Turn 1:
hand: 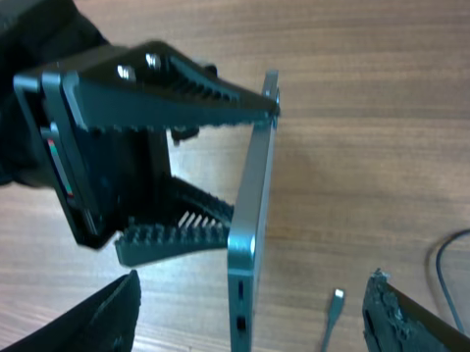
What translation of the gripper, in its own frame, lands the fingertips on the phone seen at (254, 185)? 1 mm right; 25 mm up; 20 mm forward
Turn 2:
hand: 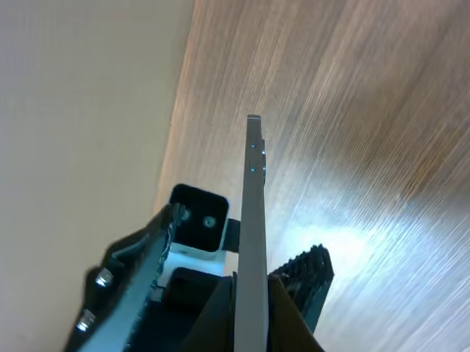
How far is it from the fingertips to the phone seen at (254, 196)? around 32 mm
